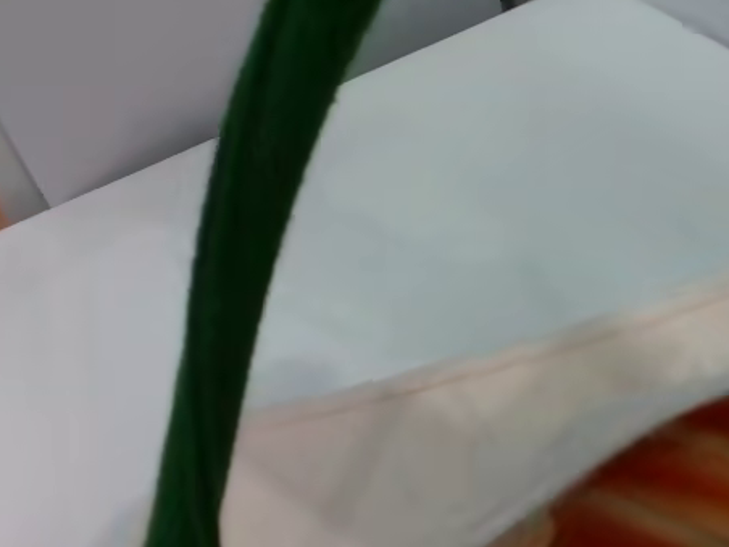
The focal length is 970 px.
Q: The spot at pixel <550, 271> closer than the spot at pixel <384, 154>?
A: yes
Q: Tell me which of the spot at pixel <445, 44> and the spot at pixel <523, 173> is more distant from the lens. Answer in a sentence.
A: Of the spot at pixel <445, 44> and the spot at pixel <523, 173>, the one sitting further away is the spot at pixel <445, 44>.
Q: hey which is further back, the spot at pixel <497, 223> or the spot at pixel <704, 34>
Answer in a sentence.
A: Of the spot at pixel <497, 223> and the spot at pixel <704, 34>, the one with the larger depth is the spot at pixel <704, 34>.
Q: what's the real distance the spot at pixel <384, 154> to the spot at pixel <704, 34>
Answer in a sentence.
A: Measured in 3D, the distance from the spot at pixel <384, 154> to the spot at pixel <704, 34> is 22.8 cm.
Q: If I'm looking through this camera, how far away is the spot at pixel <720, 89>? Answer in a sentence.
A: The spot at pixel <720, 89> is at a depth of 57.6 cm.
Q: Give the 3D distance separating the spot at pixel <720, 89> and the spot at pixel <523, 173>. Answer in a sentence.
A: Between the spot at pixel <720, 89> and the spot at pixel <523, 173>, the distance is 13.1 cm.
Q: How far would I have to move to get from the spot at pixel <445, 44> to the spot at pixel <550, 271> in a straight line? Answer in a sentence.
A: Taking depth into account, the spot at pixel <445, 44> and the spot at pixel <550, 271> are 29.0 cm apart.
